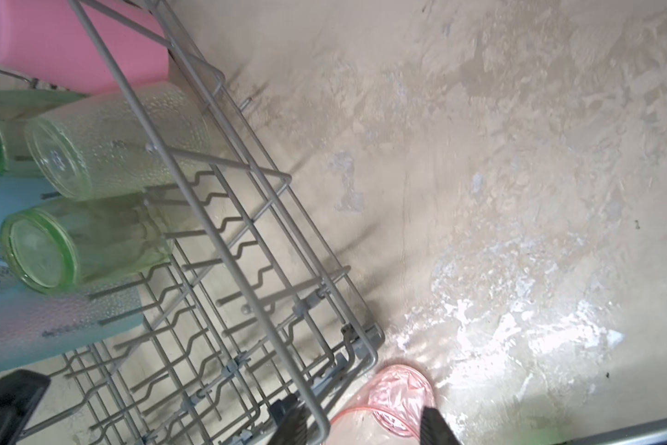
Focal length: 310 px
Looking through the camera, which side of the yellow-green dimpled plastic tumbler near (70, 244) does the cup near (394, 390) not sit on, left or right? left
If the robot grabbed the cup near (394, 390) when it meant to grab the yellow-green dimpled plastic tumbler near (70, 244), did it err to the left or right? right
